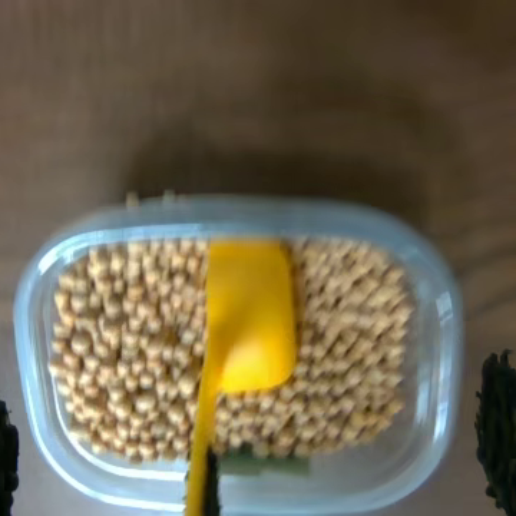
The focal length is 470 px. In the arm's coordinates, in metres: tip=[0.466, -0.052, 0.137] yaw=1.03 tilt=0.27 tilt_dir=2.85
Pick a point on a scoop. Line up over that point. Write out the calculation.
Scoop: pixel (251, 346)
Going straight down, the gripper lands at: (243, 320)
Error right in the image ~ 0.002 m
Error up in the image ~ -0.009 m
Image right, in the arm's axes = (cos(yaw), sin(yaw)) = (cos(1.03), sin(1.03)) = (0.515, 0.857)
Image up, in the arm's axes = (-sin(yaw), cos(yaw)) = (-0.857, 0.515)
Move = error right * image right + error up * image up = 0.002 * (0.515, 0.857) + (-0.009) * (-0.857, 0.515) = (0.009, -0.003) m
New position = tip + move = (0.466, -0.052) + (0.009, -0.003) = (0.475, -0.055) m
Length of the move = sqrt(0.009**2 + (-0.003)**2) = 0.009 m
Lined up already (within 0.02 m)? 0.009 < 0.02, so yes
